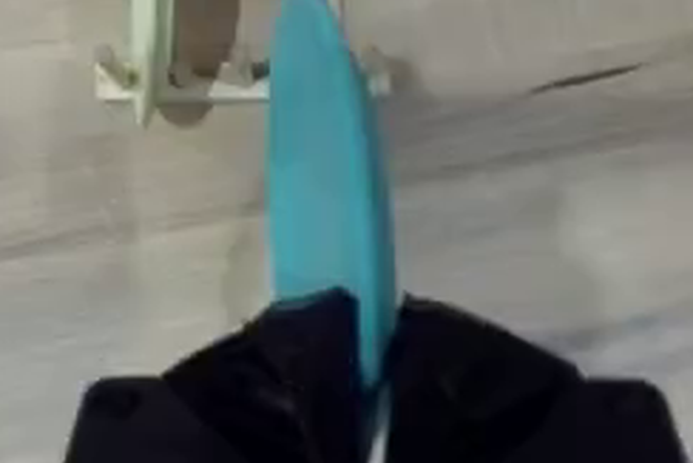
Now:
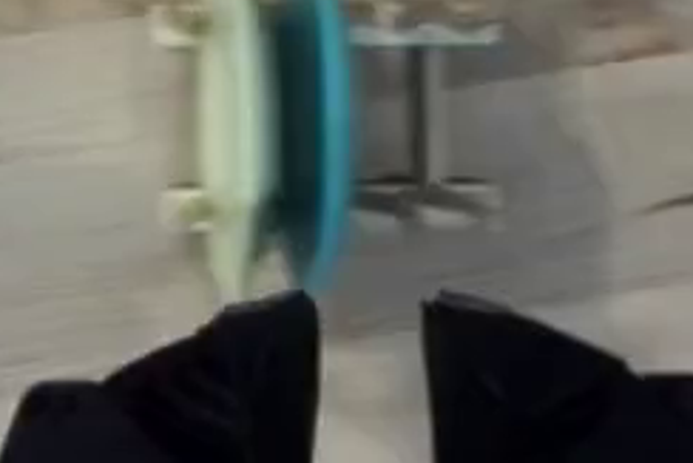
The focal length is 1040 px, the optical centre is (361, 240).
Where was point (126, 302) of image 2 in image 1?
[73, 179]
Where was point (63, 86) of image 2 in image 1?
out of view
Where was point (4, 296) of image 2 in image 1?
out of view
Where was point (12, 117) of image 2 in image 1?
out of view
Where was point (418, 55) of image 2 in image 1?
out of view
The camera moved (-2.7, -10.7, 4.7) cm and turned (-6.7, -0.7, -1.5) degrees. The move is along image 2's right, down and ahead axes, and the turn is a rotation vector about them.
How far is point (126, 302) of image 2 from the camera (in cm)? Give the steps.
Match in image 1: (73, 179)
Lens distortion: small
Corrected for the turn = (73, 179) rotated by (6.7, 0.7, 1.5) degrees = (86, 48)
Parallax in y = 48 - 302 = -254 px
Pixels from centre = 48 - 240 = -192 px
Depth = (focal length × move down - pixels from centre × move ahead) / parallax = (1040 × (-10.7) - (-192) × 4.7) / (-254) = (-11128 - (-902.4)) / (-254) = -10225.6 / (-254) = 40.3 cm
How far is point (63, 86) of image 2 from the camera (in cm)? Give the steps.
Match in image 1: out of view, so can't triangulate
Depth ≈ 39.0 cm
